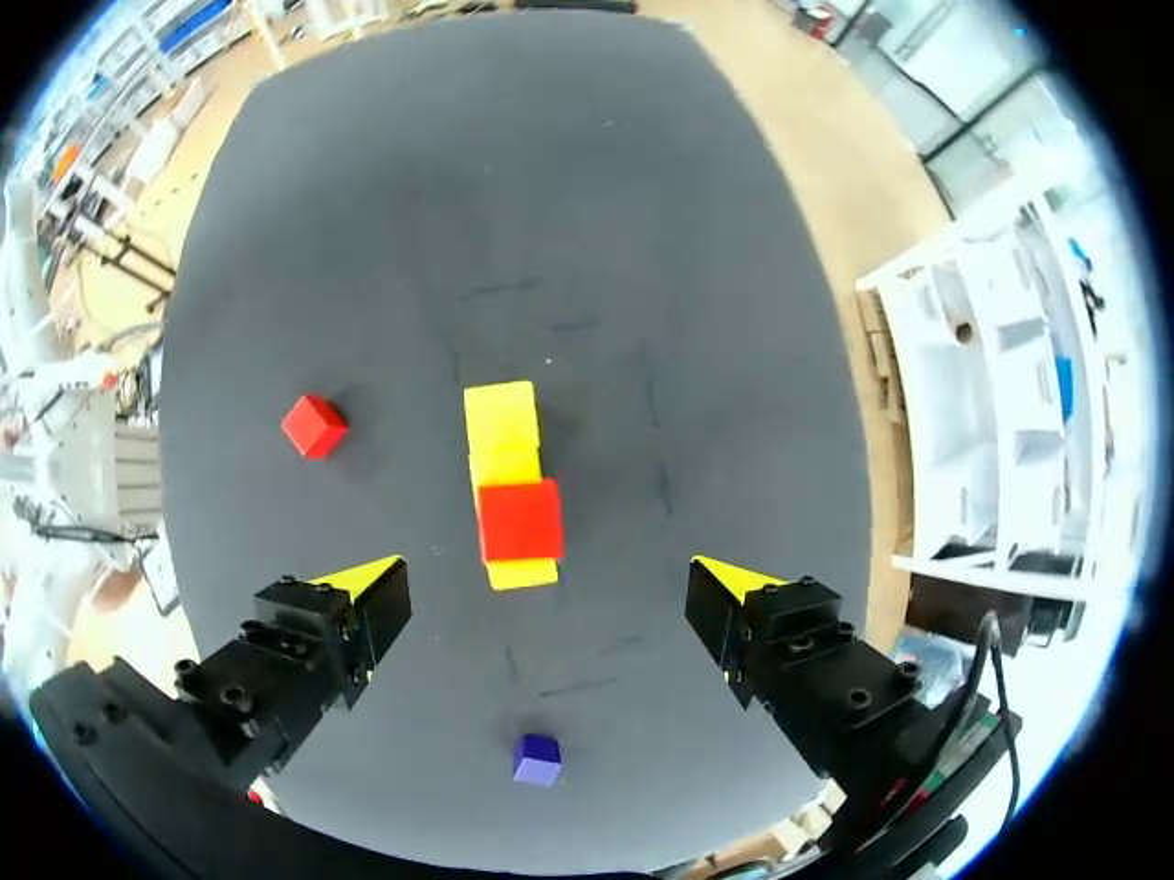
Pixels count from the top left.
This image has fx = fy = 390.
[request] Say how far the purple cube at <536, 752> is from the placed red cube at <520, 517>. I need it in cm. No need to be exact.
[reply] 21 cm.
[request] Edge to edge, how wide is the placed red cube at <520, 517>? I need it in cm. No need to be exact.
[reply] 3 cm.
